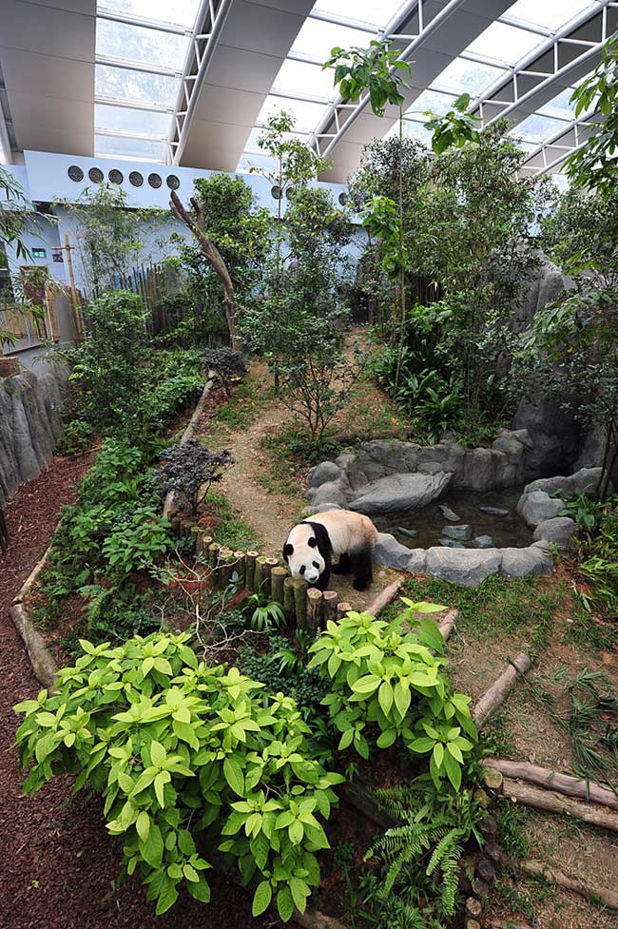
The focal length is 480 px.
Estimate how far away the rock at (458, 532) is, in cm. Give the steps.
Opposite edges: (441, 533), (472, 533)
Actual size ≈ 33.9 cm
Apparent size = 472 − 441 = 31 px
Depth = focal length × actual size / apparent size = 480 × 33.9 / 31 = 524.9 cm
